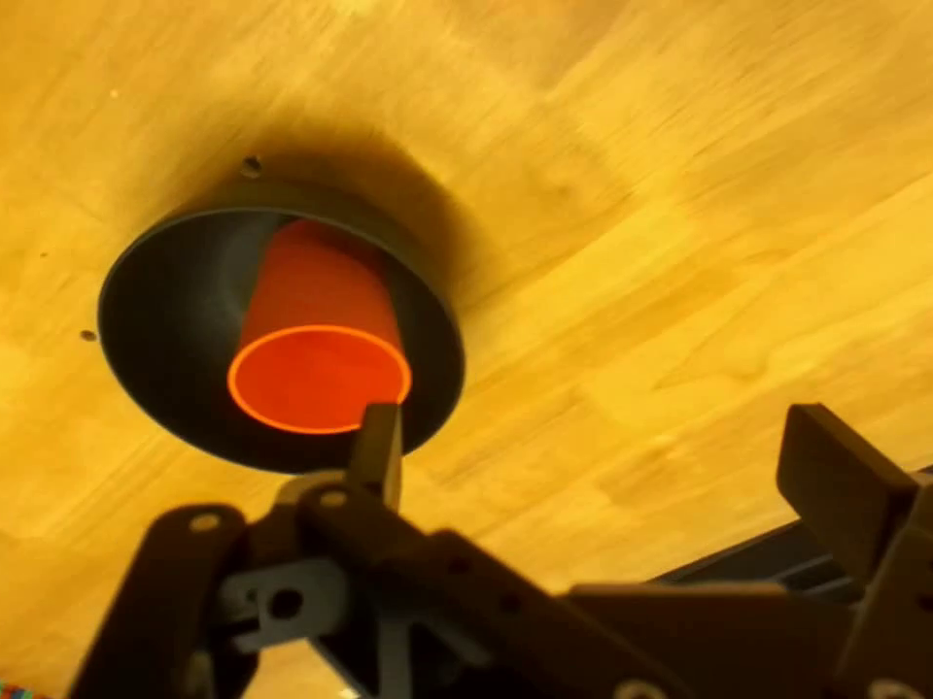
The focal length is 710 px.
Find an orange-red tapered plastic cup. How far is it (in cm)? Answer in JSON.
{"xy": [319, 365], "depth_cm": 36.3}
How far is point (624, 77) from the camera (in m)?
0.32
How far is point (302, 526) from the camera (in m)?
0.11
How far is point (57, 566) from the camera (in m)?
0.61
